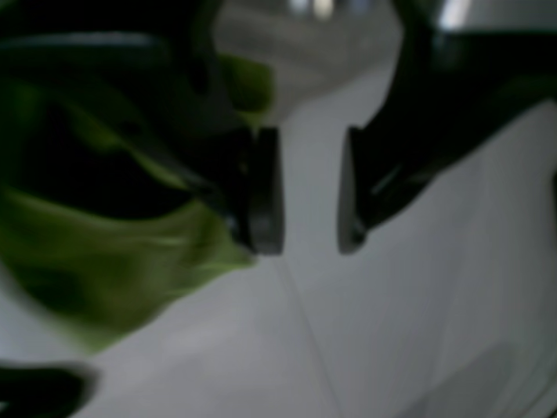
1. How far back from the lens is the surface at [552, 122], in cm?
Roughly 36.9 centimetres from the viewpoint.
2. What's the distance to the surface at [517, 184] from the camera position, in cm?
Around 37.0 centimetres.
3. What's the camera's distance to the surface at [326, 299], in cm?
I'd say 31.9 centimetres.
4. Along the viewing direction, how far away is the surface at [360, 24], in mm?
The camera is 272 millimetres from the surface at [360, 24].
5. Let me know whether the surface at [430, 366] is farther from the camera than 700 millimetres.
no
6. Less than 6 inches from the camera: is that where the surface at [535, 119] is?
no
